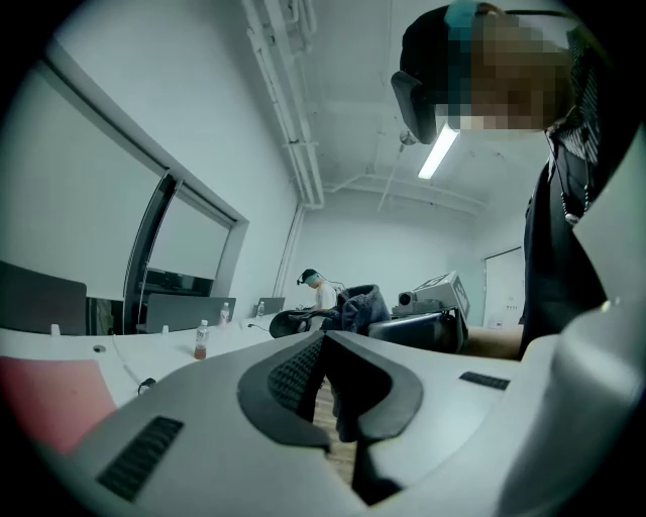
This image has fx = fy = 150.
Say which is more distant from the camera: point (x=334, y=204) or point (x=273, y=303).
point (x=334, y=204)
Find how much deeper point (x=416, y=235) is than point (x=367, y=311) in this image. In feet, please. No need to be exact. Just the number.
8
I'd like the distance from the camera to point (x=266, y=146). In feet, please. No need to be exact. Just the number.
4
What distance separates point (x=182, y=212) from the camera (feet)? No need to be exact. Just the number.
3
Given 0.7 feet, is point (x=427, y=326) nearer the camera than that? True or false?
True.
